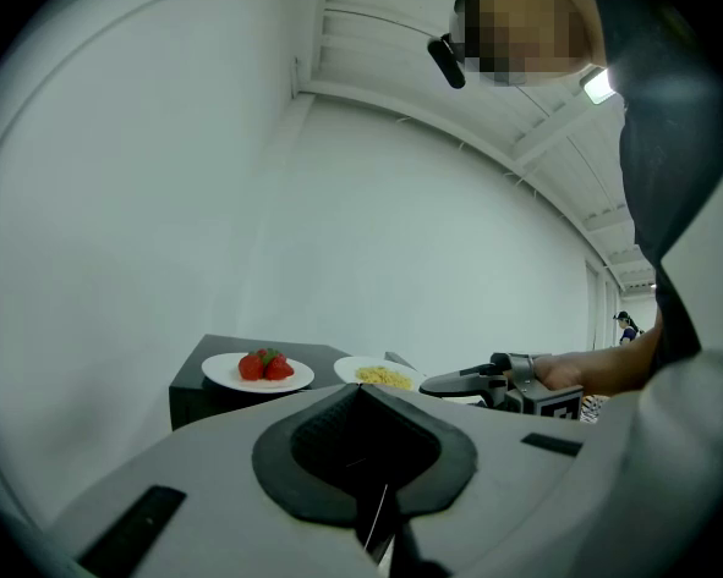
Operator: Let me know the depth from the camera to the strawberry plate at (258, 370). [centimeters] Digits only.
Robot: 19.4
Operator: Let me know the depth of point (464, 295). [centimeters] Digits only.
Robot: 115.2
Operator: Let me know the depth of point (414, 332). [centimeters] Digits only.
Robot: 103.4
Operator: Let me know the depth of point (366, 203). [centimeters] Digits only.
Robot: 105.3
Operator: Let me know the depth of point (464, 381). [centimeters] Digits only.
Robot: 19.7
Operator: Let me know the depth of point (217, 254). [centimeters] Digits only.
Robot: 69.2
